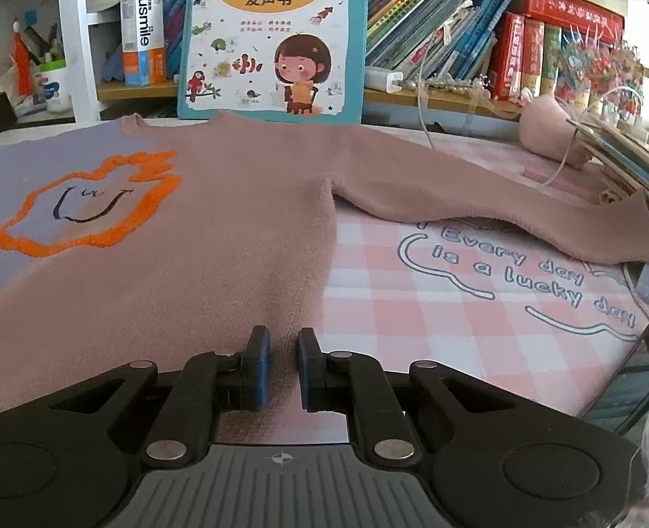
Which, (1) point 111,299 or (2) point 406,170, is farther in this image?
(2) point 406,170

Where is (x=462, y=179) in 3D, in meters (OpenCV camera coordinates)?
(0.121, -0.071, 0.316)

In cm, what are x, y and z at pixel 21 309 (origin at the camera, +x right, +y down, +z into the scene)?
(-14.4, 2.4, 14.3)

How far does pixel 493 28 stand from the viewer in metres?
0.46

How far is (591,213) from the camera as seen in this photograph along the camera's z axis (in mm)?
298

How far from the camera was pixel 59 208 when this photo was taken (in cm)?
25.3

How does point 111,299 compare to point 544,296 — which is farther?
point 544,296

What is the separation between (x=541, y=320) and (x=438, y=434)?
0.17 metres

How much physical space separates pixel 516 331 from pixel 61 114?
2.434 ft

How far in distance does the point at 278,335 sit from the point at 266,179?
0.578ft

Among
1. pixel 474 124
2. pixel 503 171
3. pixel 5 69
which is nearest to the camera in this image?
pixel 503 171

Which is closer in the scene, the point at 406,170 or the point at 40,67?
the point at 406,170

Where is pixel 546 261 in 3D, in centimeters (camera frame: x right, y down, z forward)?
(16.3, 0.0, 24.9)

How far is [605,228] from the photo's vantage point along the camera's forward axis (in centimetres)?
27.7

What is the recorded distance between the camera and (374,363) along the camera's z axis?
9.4 centimetres

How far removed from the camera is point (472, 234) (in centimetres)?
27.1

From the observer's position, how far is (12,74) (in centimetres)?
52.3

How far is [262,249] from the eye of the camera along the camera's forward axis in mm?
225

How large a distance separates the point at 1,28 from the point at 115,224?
2.862 ft

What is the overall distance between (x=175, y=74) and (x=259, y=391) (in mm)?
595

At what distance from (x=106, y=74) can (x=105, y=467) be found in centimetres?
66.9

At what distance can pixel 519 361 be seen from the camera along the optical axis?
17.7 cm

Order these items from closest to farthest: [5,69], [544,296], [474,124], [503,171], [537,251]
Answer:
[544,296]
[537,251]
[503,171]
[474,124]
[5,69]
